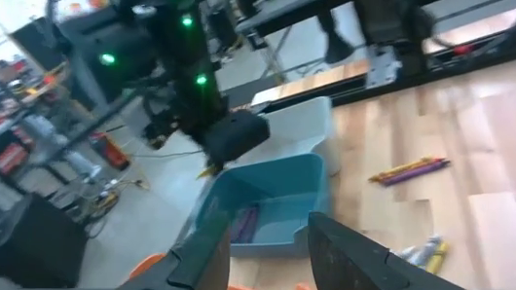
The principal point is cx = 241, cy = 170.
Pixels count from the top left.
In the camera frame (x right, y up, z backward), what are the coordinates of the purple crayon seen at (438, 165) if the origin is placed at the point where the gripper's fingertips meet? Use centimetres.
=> (26.4, 2.5, -32.5)
